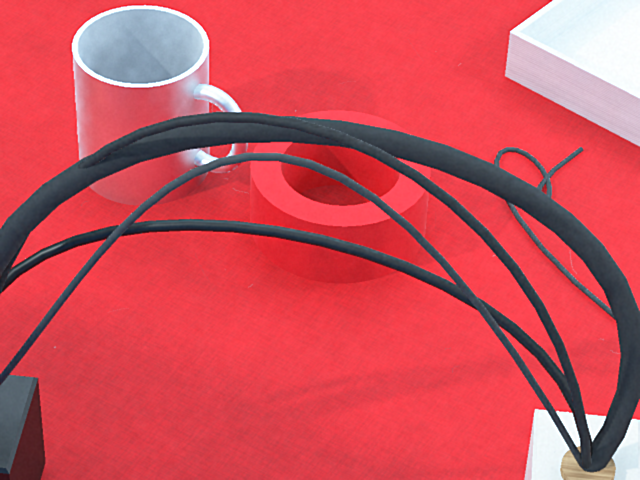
Q1. Depth to the surface at column 397, row 253, please.
A1. around 1.27m

Q2. What's the depth of the surface at column 363, row 168 in this frame?
A2. around 1.33m

Q3. how far behind the surface at column 603, row 420, depth-wise, is the mug at pixel column 131, row 107?
A3. around 0.18m

Q4. Check: the surface at column 250, row 48 nearer than 2m to camera?
A4. yes

